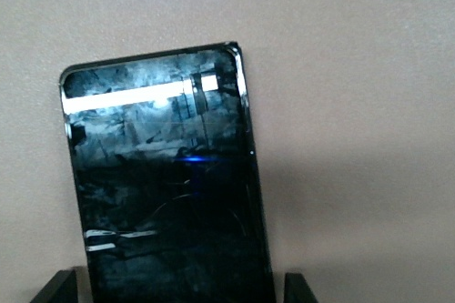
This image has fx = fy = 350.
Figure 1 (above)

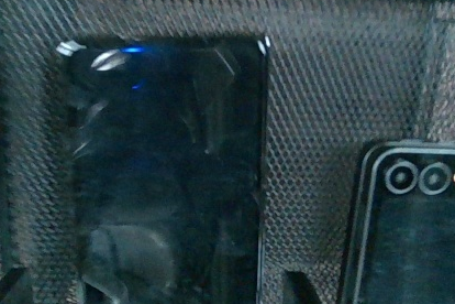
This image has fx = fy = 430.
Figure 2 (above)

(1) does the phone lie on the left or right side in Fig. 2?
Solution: Right.
